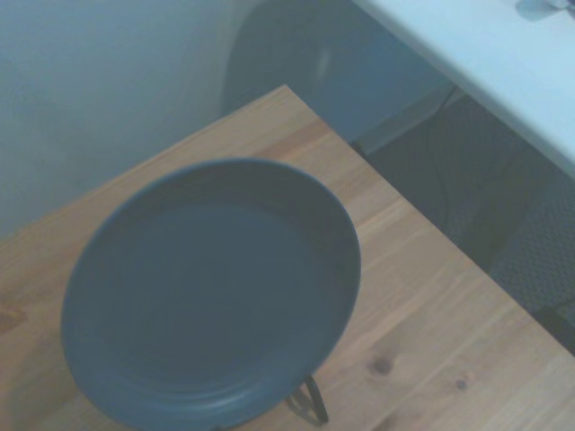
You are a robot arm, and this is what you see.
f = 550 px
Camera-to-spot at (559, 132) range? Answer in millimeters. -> Looks like 570 mm.
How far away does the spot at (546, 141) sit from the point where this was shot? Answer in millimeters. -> Approximately 570 mm.
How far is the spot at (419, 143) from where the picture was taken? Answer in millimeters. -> Looks like 1522 mm.
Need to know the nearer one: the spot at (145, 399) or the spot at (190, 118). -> Closer: the spot at (145, 399)
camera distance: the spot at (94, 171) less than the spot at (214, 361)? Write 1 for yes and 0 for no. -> 0
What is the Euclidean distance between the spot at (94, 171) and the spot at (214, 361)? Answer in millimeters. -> Around 614 mm.
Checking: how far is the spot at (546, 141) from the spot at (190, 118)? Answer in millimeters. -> About 596 mm apart.
